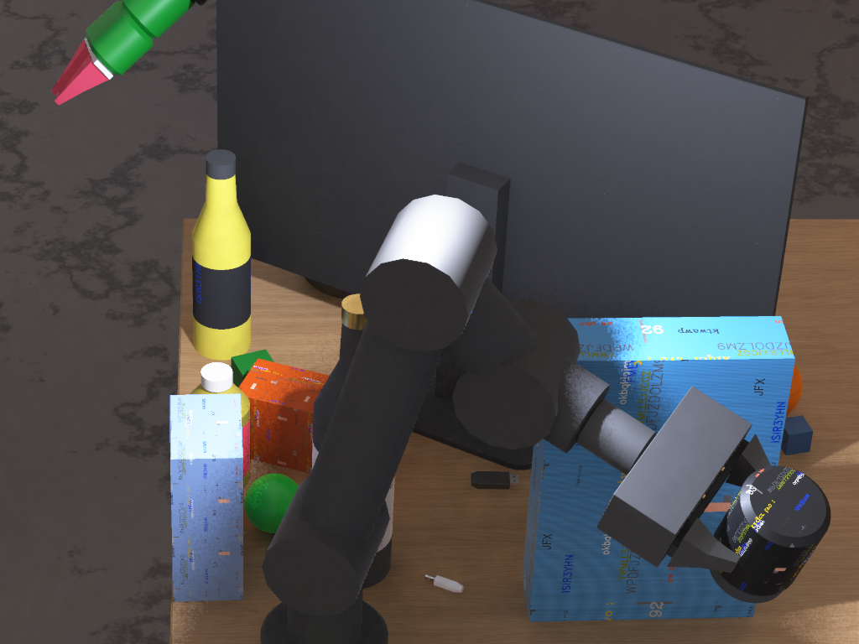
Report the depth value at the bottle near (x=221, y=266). 2.52 m
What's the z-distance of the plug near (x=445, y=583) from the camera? 2.32 m
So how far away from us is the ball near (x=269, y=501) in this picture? 2.34 m
